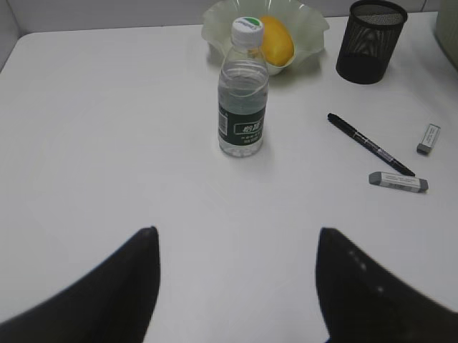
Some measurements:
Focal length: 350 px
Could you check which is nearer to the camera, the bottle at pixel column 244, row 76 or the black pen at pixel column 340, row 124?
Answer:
The bottle
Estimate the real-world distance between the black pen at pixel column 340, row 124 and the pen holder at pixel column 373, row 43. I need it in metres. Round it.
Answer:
0.13 m
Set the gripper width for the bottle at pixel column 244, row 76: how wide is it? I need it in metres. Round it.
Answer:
0.05 m
